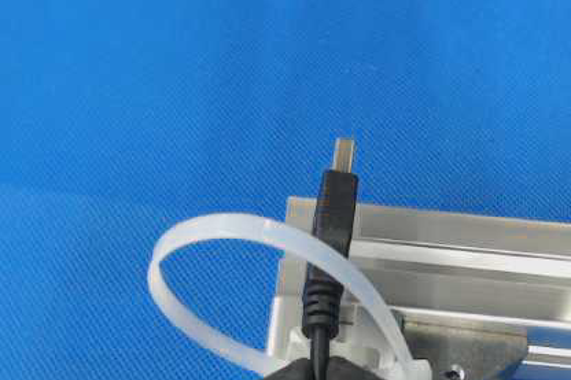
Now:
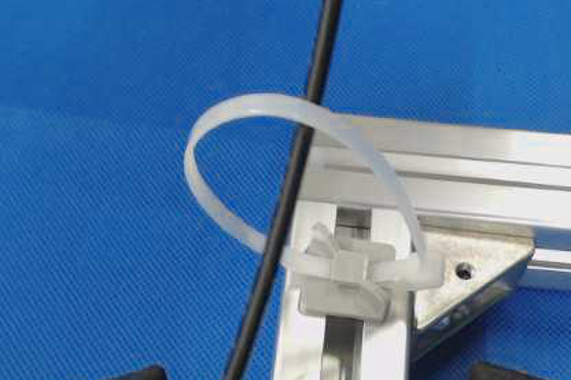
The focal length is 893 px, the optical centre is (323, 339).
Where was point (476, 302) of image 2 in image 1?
out of view
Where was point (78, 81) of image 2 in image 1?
[52, 150]
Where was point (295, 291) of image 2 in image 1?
out of view
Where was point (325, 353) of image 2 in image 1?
out of view
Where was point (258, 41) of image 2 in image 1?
[242, 108]
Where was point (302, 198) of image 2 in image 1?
[282, 293]
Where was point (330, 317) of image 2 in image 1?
out of view
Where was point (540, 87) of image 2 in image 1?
[535, 158]
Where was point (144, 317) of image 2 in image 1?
out of view
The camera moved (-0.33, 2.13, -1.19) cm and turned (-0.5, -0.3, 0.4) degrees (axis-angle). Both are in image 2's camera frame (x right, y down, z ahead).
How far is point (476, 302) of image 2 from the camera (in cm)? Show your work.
In image 1: out of view, so can't triangulate
Depth ≈ 21.2 cm
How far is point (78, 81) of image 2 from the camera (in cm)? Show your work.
In image 1: (52, 150)
Lens distortion: small
With the camera's turn undone = (52, 150) rotated by (0.5, 0.3, -0.4) degrees = (55, 144)
Shift in y = 144 - 81 = 63 px
Pixels from centre = 144 - 339 = -195 px
Depth = (focal length × move down - pixels from centre × move ahead) / shift = (893 × 2.13 - (-195) × (-1.19)) / 63 = (1902.09 - 232.05) / 63 = 1670.04 / 63 = 26.5 cm
